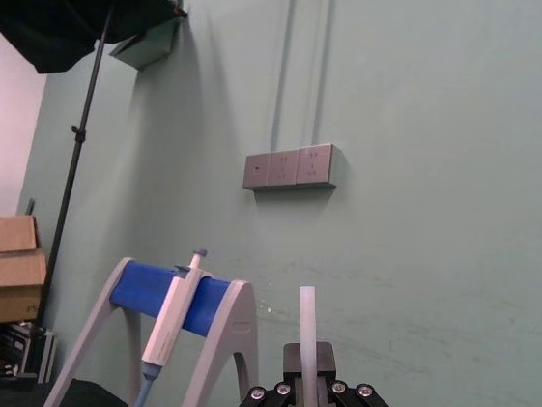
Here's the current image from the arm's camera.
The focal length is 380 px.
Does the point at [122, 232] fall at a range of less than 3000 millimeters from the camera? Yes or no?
yes
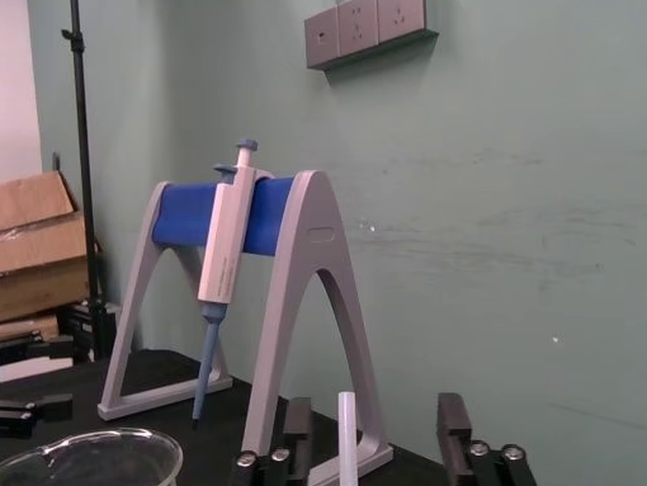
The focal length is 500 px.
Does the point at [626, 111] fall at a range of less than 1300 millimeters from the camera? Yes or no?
yes
